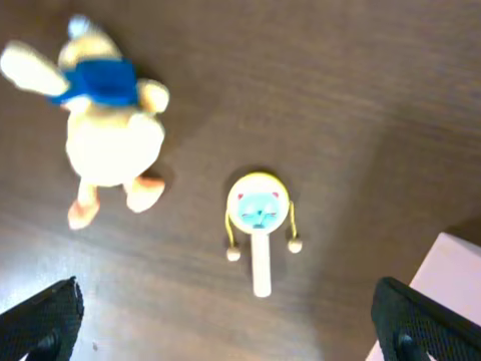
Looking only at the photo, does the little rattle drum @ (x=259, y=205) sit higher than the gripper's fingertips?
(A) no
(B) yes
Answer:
(B)
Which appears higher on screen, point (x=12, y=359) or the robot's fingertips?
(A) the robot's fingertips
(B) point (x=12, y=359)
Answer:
(A)
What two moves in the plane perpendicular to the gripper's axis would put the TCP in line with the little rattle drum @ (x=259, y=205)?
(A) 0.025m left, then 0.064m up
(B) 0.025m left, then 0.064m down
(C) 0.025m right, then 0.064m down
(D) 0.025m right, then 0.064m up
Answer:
(C)
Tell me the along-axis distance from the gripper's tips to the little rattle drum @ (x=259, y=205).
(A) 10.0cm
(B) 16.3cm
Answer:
(B)
